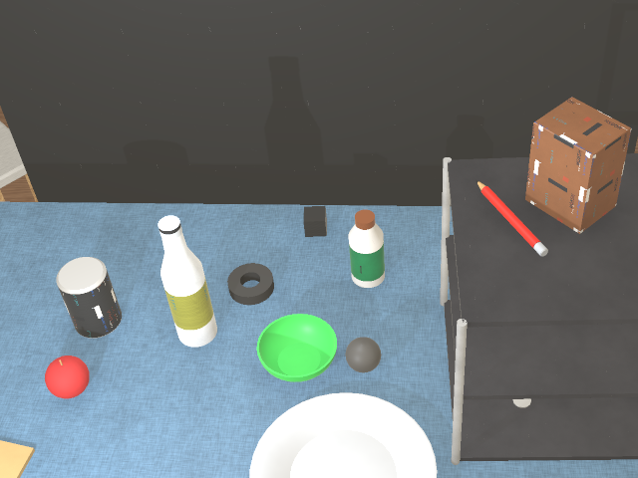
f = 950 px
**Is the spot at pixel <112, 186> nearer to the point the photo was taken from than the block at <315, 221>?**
No.

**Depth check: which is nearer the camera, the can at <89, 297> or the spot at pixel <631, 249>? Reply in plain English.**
Of the two, the can at <89, 297> and the spot at pixel <631, 249>, the one nearest the camera is the spot at pixel <631, 249>.

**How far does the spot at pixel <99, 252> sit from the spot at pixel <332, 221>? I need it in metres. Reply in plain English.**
The spot at pixel <99, 252> lies at a distance from the spot at pixel <332, 221> of about 0.39 metres.

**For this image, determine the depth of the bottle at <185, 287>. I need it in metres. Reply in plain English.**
The distance from the camera to the bottle at <185, 287> is 1.32 metres.

